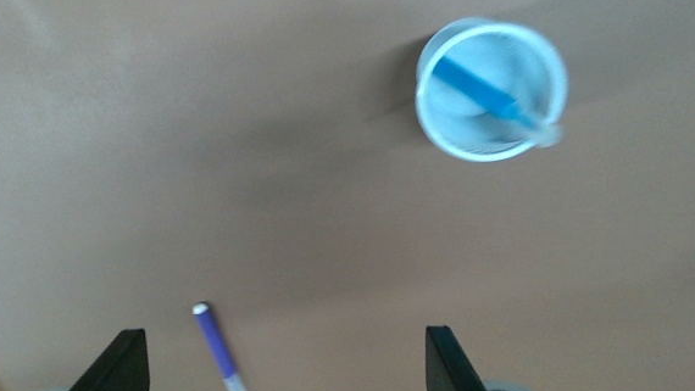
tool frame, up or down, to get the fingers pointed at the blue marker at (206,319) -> Down.
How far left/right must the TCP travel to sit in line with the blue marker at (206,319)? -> Left 4.3 inches.
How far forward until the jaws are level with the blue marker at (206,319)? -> Approximately 13.5 inches.
